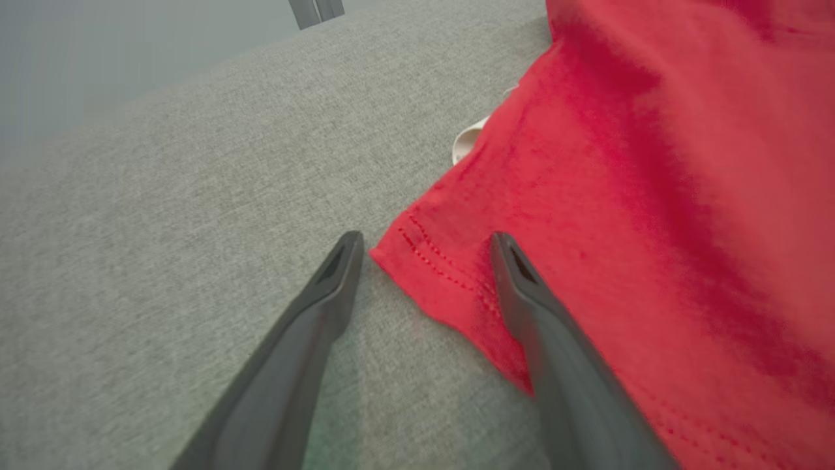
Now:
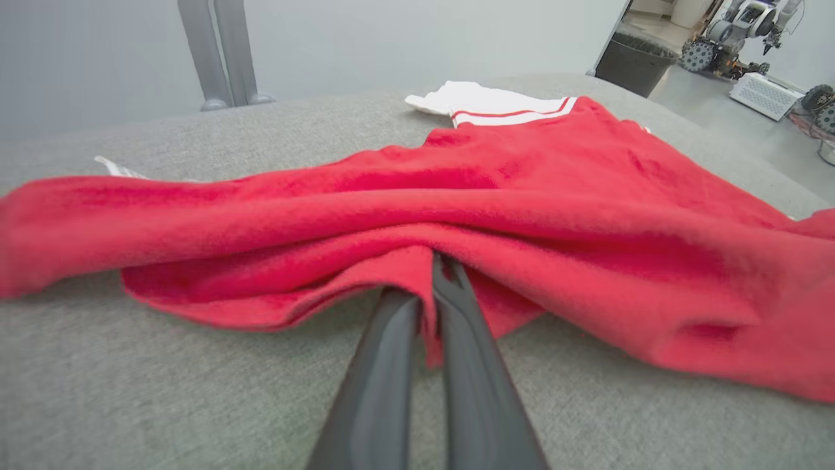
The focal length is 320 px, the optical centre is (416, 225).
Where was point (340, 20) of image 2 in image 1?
out of view
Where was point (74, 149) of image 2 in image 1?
[234, 62]
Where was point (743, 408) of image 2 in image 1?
out of view
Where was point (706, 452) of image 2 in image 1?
out of view
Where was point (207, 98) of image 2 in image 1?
[298, 28]
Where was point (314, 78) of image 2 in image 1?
out of view
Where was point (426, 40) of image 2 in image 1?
out of view
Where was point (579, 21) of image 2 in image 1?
out of view
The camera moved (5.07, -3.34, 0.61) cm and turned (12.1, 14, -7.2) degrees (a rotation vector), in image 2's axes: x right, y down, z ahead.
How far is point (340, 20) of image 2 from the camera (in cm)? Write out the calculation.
Match in image 1: out of view, so can't triangulate
Depth by eye ≈ 49.6 cm
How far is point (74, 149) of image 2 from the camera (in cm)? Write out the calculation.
Match in image 1: (234, 62)
Lens distortion: too large to triangulate
Depth by eye ≈ 17.5 cm
